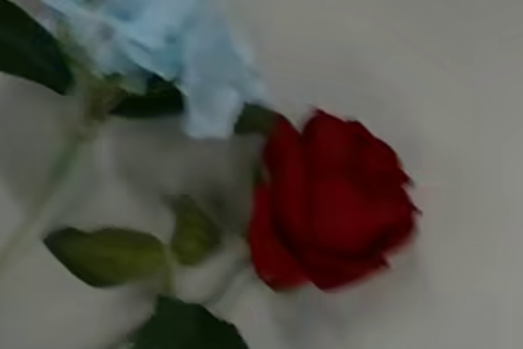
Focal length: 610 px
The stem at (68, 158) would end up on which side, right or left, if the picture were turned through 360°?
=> left
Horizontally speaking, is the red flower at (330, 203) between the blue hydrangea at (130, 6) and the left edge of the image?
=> no
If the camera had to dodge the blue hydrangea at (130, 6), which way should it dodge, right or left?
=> right
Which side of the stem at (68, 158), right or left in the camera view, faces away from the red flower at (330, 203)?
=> left
